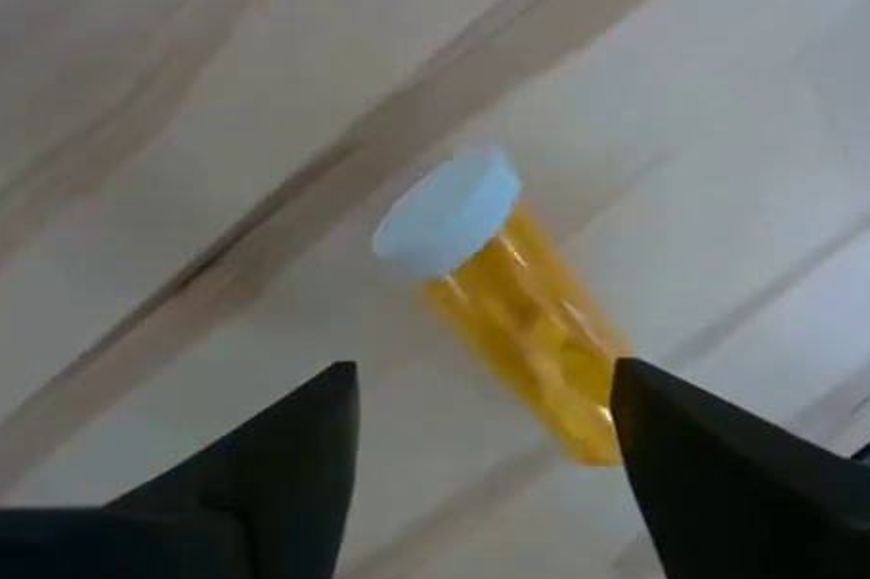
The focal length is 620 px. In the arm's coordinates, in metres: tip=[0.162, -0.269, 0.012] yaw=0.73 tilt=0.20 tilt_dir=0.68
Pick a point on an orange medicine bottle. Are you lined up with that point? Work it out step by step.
Orange medicine bottle: at (534, 331)
Spot straight below the gripper: (463, 348)
Error right in the image ≈ 0.011 m
Error up in the image ≈ 0.006 m
Image right, in the arm's axes = (cos(yaw), sin(yaw)) = (cos(0.73), sin(0.73)) = (0.745, 0.667)
Image up, in the arm's axes = (-sin(yaw), cos(yaw)) = (-0.667, 0.745)
Move = error right × image right + error up × image up = 0.011 × (0.745, 0.667) + 0.006 × (-0.667, 0.745) = (0.004, 0.012) m
New position = tip + move = (0.162, -0.269) + (0.004, 0.012) = (0.166, -0.257) m
Distance to move = √(0.004² + 0.012²) = 0.013 m
Lined up (within 0.02 m)? 0.013 < 0.02, so yes
